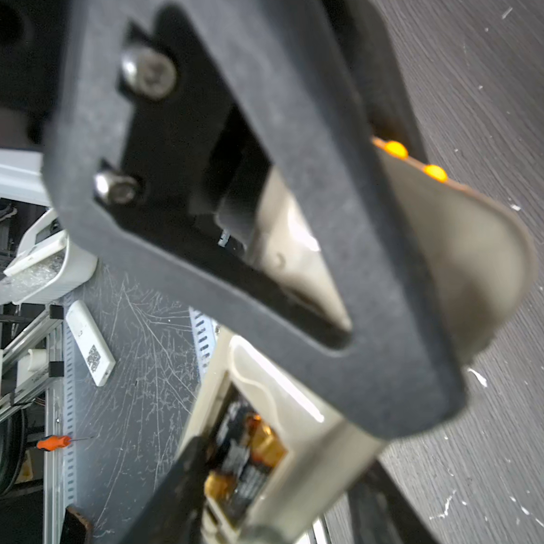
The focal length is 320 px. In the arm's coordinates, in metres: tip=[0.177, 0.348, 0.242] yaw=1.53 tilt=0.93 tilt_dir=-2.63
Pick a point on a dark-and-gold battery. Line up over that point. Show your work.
Dark-and-gold battery: at (244, 446)
Spot straight below the gripper: (274, 452)
Error right in the picture ≈ -0.002 m
Error up in the picture ≈ 0.003 m
Picture right, in the arm's axes = (cos(yaw), sin(yaw)) = (cos(1.53), sin(1.53)) = (0.041, 0.999)
Picture up, in the arm's axes = (-sin(yaw), cos(yaw)) = (-0.999, 0.041)
Move = error right × picture right + error up × picture up = -0.002 × (0.041, 0.999) + 0.003 × (-0.999, 0.041) = (-0.003, -0.002) m
Target = tip + move = (0.177, 0.348) + (-0.003, -0.002) = (0.174, 0.346) m
Length of the move = √((-0.003)² + (-0.002)²) = 0.004 m
Lined up already (within 0.02 m)? 0.004 < 0.02, so yes
